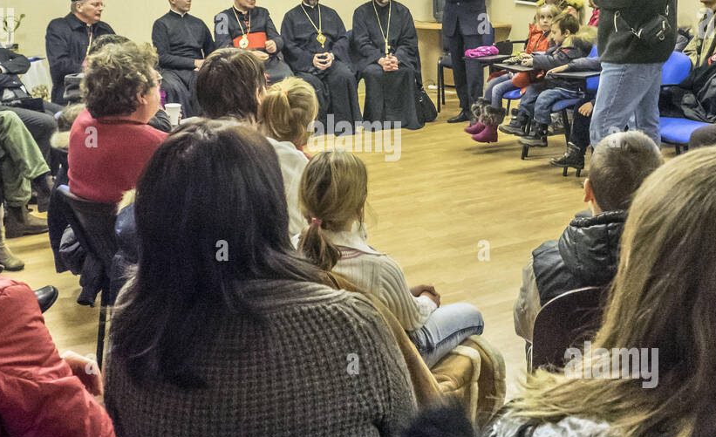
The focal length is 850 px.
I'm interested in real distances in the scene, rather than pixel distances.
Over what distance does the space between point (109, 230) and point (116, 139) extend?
33 cm

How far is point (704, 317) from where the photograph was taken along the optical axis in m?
1.01

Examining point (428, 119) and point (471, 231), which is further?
point (428, 119)

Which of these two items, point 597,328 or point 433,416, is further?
point 597,328

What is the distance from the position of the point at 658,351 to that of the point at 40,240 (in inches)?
172

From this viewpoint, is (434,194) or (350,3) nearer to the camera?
(434,194)

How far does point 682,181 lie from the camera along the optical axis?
3.55 ft

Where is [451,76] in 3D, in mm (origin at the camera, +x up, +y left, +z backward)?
(1628, -1068, -9721)

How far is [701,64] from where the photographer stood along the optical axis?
5.65 meters

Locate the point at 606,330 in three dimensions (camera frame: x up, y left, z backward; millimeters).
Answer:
(-147, -329, -1140)

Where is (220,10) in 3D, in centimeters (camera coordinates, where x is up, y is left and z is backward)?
(225, 149, -914)

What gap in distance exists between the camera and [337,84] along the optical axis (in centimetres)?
749

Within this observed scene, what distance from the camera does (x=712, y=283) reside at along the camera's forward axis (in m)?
1.02

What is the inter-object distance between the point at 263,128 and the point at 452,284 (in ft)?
3.91

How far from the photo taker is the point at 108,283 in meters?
2.99

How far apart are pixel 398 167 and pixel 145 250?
190 inches

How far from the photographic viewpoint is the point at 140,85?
3003 mm

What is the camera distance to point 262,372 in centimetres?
130

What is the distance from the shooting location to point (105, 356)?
1.45 metres

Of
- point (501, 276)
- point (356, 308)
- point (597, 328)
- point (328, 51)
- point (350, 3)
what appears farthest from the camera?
point (350, 3)

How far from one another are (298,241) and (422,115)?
18.0 ft

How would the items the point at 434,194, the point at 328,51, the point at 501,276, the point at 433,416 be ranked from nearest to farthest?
1. the point at 433,416
2. the point at 501,276
3. the point at 434,194
4. the point at 328,51

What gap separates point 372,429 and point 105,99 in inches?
78.8
